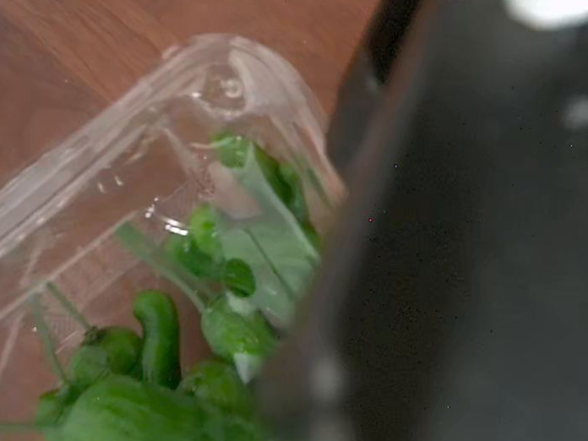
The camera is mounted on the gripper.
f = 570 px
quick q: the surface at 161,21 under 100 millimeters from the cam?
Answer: no
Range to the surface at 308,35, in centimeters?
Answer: 18.8 centimeters or so.
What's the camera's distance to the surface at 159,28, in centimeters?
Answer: Around 20.3 centimeters.
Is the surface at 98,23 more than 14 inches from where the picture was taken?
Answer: no
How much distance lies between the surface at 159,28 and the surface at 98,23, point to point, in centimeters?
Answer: Around 2.4 centimeters.
